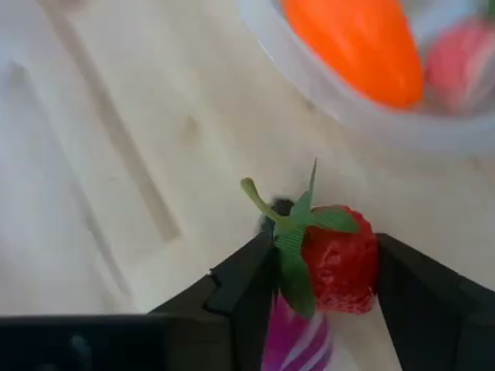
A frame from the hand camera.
The left/right displacement of the toy strawberry at (x=340, y=262) relative to the tool tip is four millimetres to the right.
